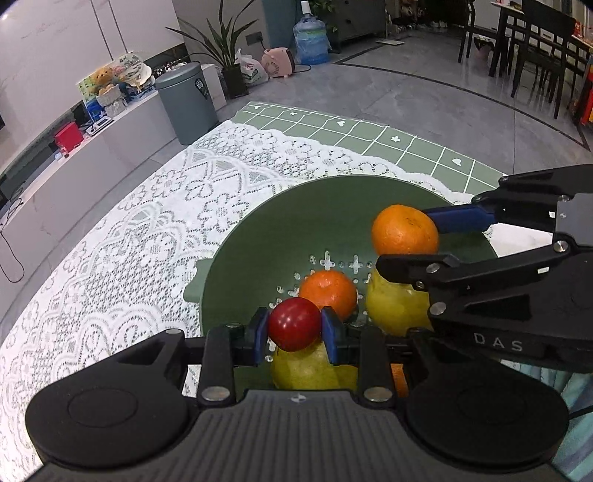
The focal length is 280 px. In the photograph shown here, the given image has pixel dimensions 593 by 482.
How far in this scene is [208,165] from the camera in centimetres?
40.9

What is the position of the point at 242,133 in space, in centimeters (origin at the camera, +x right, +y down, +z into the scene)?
(-9.8, -20.4, 45.6)

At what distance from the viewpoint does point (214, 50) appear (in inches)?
54.73

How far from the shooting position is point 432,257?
0.416ft

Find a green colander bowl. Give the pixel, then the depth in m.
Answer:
(282, 223), 0.224 m

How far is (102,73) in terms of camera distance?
1.00 meters

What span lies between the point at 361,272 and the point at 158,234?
258 millimetres

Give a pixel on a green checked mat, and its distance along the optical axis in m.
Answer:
(371,137), 0.393 m

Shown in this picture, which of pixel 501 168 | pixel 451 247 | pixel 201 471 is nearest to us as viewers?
pixel 201 471

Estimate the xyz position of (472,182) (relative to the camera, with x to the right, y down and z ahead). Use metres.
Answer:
(0.234, -0.088, 0.310)

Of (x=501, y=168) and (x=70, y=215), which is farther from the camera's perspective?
(x=70, y=215)

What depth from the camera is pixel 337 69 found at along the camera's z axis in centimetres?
178.0

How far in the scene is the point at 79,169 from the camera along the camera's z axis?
102.2 centimetres

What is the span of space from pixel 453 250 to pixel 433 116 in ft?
4.49

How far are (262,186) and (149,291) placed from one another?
0.19m

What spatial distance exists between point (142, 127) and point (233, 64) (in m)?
0.77

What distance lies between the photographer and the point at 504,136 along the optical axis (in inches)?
42.06

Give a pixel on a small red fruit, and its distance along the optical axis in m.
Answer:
(295, 323), 0.137 m

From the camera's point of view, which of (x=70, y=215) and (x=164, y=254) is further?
(x=70, y=215)

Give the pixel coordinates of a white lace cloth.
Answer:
(130, 241)

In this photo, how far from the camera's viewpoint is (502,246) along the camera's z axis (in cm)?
24.6
